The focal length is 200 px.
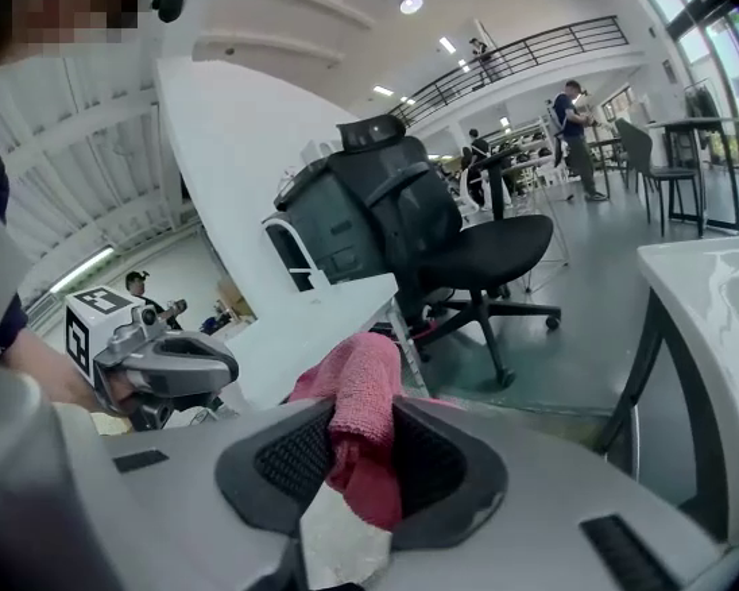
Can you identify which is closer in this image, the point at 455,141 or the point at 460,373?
the point at 460,373

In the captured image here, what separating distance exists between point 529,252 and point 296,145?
8.344 feet

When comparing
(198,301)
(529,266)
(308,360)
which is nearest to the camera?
(308,360)

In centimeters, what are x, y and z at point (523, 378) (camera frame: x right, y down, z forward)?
(53.6, 28.6, 58.1)

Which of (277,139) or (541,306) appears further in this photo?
(277,139)

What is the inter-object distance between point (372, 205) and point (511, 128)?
5989 mm

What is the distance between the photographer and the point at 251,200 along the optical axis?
3.107 feet

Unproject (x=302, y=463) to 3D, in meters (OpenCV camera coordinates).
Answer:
(-0.028, 0.072, 0.070)

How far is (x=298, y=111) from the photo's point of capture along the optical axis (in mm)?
2021

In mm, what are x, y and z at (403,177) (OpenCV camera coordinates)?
(74, -251, 396)

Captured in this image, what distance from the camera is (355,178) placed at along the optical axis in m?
0.773

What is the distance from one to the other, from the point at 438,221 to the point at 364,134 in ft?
1.721

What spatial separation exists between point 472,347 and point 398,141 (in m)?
1.038

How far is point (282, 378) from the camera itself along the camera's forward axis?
34.6 centimetres

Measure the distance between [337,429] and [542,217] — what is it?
2.969 ft

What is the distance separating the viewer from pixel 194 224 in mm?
2999

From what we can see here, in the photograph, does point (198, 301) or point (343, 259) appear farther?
point (198, 301)

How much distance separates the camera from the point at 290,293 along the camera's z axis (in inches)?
42.82

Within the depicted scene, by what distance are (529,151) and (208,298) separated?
24.796 ft

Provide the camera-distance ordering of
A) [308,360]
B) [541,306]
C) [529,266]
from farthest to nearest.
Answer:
[541,306]
[529,266]
[308,360]

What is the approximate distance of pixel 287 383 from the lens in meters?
0.350

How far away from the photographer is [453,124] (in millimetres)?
4092

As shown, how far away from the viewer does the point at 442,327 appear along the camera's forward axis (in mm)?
870
